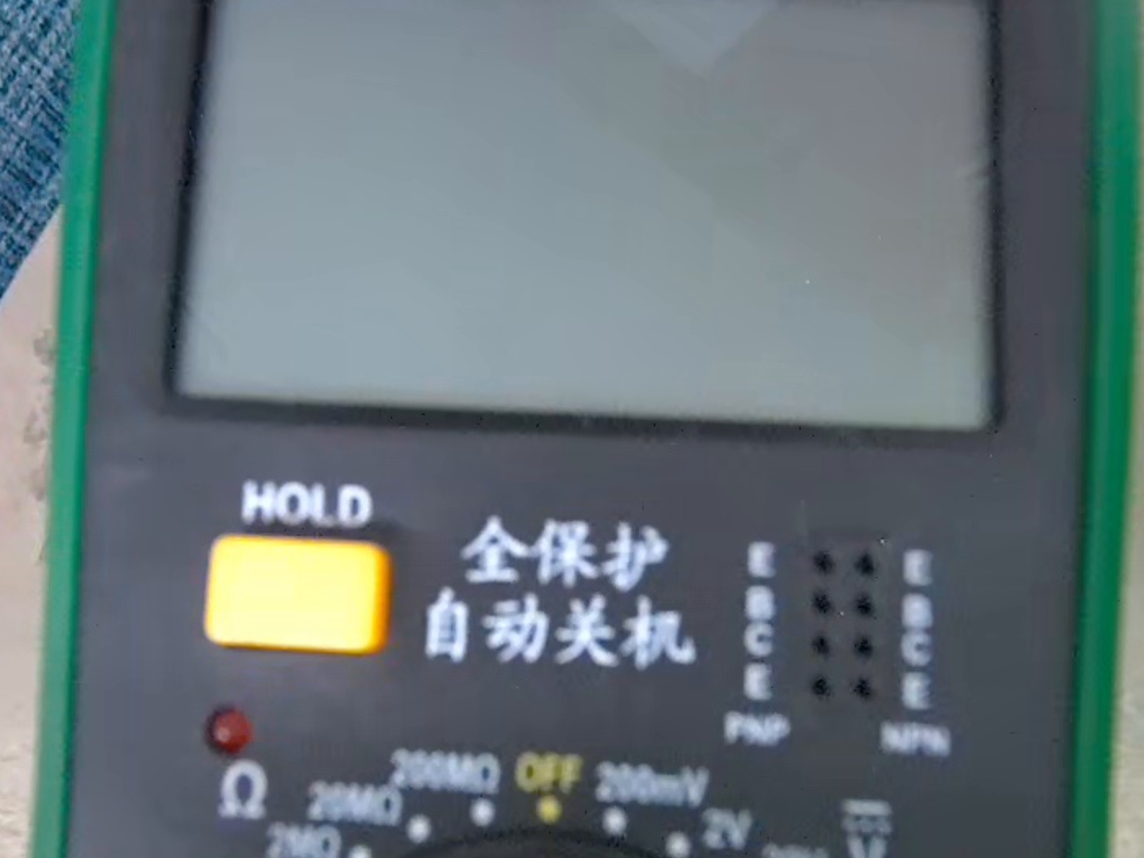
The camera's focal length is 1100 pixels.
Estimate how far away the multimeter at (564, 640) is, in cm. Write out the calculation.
Real size ~ 7.6 cm
Opposite edges: (48, 630), (1113, 652)
Size in pixels = sqrt((1113 - 48)**2 + (652 - 630)**2) = 1065 px
Depth = focal length * real size / size in pixels = 1100 * 7.6 / 1065 = 7.8 cm
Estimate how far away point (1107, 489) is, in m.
0.079
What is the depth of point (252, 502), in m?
0.080
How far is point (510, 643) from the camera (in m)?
0.080
